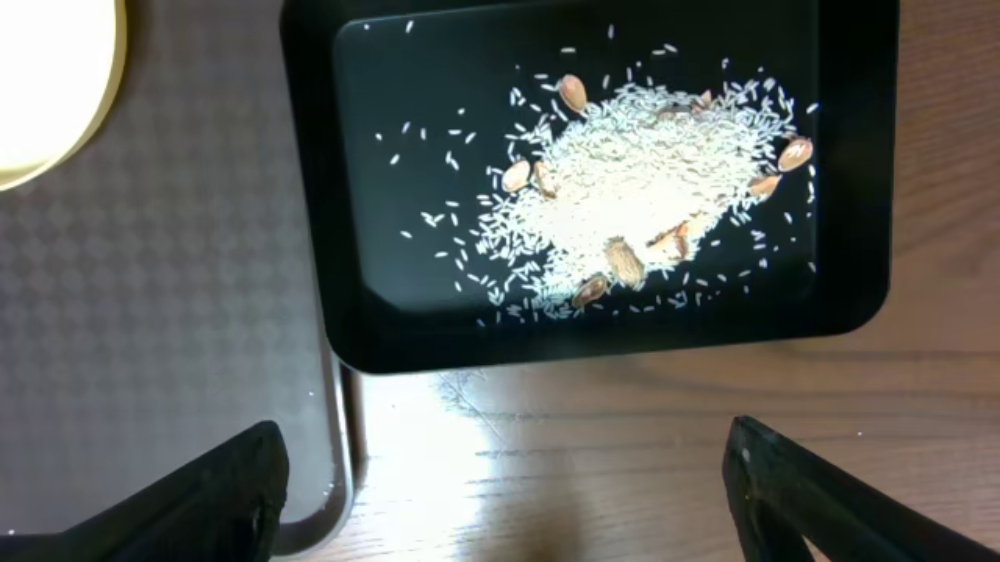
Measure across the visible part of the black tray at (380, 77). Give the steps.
Physical size ≈ 27.7 cm
Edge pixels: (307, 186), (891, 186)
Size in the image = 891 - 307 = 584 px
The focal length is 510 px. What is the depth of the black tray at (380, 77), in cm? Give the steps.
Distance = focal length * physical size / size in the image = 510 * 27.7 / 584 = 24.2 cm
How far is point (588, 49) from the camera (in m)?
0.258
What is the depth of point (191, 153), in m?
0.269
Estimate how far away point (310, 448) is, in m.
0.297
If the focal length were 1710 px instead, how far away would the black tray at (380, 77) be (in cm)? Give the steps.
Distance = focal length * physical size / size in the image = 1710 * 27.7 / 584 = 81.1 cm
